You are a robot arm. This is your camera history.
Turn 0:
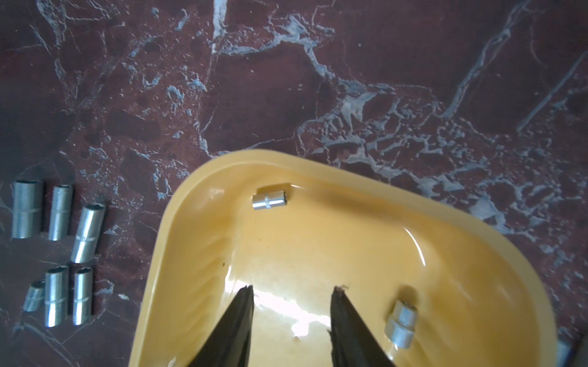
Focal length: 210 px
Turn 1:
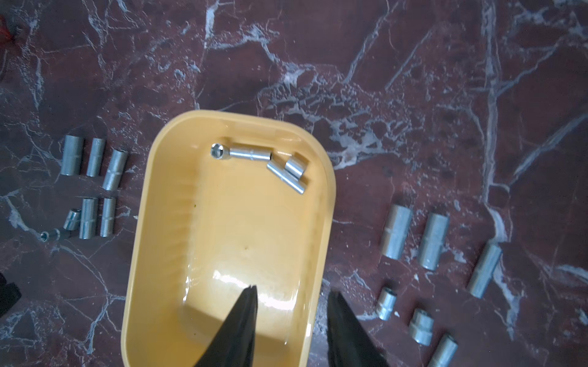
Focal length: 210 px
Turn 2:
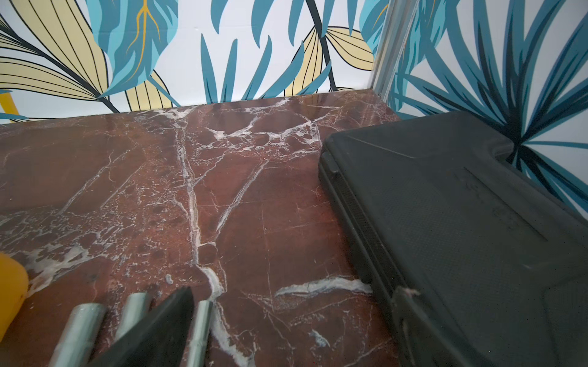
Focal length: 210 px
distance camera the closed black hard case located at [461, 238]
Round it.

14 cm.

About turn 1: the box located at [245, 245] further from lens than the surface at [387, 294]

Yes.

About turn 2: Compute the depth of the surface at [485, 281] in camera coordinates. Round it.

12 cm.

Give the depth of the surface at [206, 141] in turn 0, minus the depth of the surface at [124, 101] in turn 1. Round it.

-10 cm.

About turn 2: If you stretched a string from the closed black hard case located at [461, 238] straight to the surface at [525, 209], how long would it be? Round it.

6 cm.

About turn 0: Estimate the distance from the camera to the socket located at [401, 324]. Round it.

13 cm.

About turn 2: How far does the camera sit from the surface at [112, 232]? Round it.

21 cm.

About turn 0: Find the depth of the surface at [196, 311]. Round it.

15 cm.

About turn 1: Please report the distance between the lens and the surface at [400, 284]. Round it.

21 cm.

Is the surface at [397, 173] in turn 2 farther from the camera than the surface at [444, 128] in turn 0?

Yes.

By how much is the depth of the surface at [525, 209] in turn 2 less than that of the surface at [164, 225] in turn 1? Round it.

5 cm.

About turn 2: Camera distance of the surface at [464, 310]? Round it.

11 cm.

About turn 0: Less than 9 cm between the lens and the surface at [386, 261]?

No.

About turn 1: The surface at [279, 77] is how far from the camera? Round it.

23 cm.

